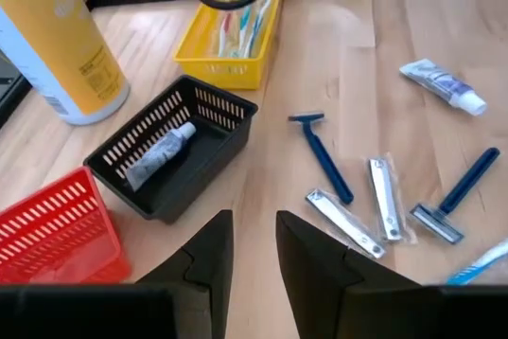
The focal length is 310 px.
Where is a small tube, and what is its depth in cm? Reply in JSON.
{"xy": [436, 80], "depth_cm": 33.4}
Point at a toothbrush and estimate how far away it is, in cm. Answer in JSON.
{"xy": [467, 273], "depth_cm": 23.1}
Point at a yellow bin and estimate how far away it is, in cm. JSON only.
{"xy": [230, 72], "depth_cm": 38.0}
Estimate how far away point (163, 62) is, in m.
0.476
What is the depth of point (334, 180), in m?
0.299
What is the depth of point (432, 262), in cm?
24.9
